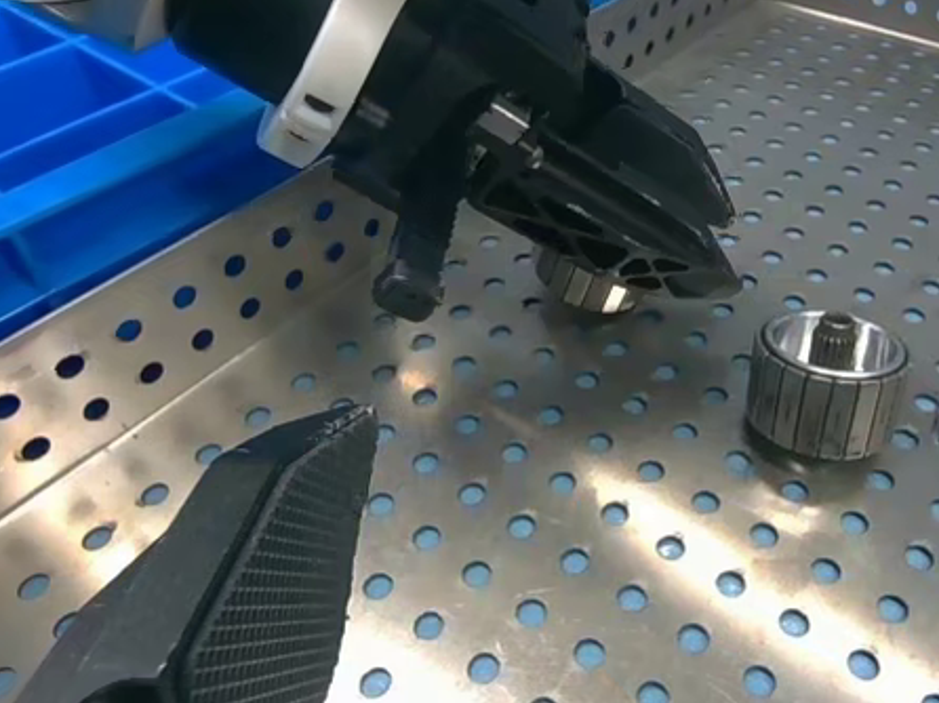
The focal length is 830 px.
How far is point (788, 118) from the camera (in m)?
0.339
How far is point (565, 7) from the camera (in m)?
0.192
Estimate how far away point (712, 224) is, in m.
0.227
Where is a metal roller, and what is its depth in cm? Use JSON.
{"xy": [828, 369], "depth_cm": 20.6}
